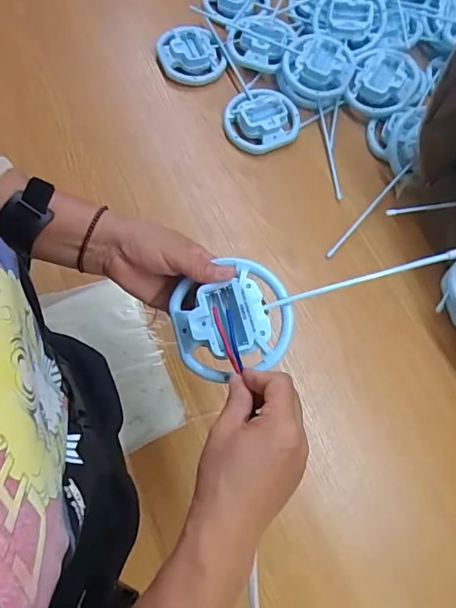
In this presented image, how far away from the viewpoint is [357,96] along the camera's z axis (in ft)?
2.261

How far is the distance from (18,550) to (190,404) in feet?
1.209

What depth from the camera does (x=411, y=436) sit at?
0.552m

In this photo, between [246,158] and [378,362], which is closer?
[378,362]

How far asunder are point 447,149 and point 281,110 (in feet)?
0.755

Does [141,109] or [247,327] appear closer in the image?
[247,327]

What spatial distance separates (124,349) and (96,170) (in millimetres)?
258

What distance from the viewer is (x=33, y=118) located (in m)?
0.658

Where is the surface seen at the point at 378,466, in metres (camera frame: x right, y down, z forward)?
(0.166, 0.180, 0.536)

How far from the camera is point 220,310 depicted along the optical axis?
1.295ft

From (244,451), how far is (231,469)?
0.014 metres

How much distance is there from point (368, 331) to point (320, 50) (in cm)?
41.1

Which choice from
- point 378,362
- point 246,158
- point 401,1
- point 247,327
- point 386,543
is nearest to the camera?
point 247,327

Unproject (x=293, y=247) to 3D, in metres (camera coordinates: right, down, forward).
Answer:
(0.084, -0.074, 0.615)

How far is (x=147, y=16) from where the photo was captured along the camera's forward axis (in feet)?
2.509

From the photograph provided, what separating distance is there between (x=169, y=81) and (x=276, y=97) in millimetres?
168

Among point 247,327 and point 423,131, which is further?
point 423,131

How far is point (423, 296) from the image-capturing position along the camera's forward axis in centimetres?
60.5

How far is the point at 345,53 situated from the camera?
692mm

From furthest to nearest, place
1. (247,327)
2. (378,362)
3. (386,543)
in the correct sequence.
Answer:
(378,362) → (386,543) → (247,327)

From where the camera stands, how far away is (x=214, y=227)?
0.622m

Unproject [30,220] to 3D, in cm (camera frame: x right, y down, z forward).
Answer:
(-16.4, -7.0, 38.8)

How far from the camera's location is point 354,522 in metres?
0.514
